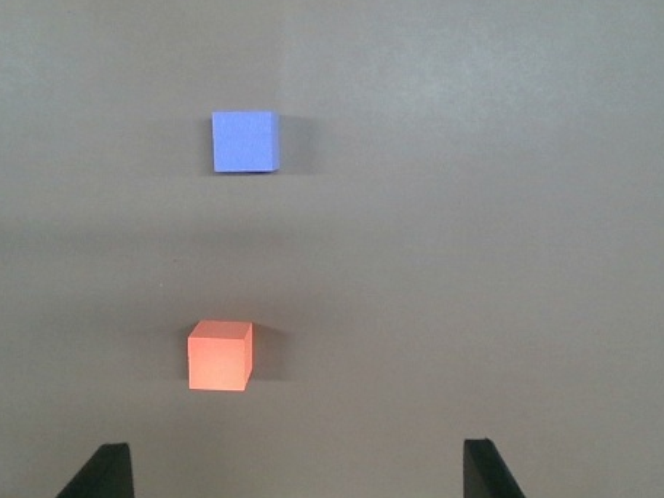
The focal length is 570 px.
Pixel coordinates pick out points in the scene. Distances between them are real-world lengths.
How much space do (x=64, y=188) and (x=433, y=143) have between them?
1.383 feet

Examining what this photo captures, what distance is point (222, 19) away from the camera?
60.0 cm

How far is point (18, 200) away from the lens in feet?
2.134

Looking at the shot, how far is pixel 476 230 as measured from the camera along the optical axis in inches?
25.09

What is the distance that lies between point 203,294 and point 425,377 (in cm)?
28.3

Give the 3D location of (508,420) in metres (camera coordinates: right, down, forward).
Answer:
(0.215, 0.208, 0.684)

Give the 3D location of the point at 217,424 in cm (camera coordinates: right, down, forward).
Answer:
(-14.2, 21.8, 70.0)

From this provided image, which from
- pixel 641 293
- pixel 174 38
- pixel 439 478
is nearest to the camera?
pixel 174 38

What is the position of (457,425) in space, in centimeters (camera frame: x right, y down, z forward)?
(15.4, 21.6, 68.8)

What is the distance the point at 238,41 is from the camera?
60.4 cm

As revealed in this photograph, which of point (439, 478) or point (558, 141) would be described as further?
point (439, 478)

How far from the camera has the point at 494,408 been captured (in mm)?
681

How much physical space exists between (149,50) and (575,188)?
1.618 feet

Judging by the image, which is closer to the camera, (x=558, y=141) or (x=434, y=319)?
(x=558, y=141)

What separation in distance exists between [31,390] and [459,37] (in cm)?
65.8

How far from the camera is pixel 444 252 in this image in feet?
2.113

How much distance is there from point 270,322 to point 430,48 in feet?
1.171

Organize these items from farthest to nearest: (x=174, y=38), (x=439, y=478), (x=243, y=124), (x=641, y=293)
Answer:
(x=439, y=478) > (x=641, y=293) > (x=174, y=38) > (x=243, y=124)

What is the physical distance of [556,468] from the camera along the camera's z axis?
2.279 feet

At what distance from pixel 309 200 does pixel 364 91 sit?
0.440 ft

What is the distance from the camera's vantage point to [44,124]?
2.069 ft

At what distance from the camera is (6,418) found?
0.710 meters

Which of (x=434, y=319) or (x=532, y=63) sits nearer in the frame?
(x=532, y=63)
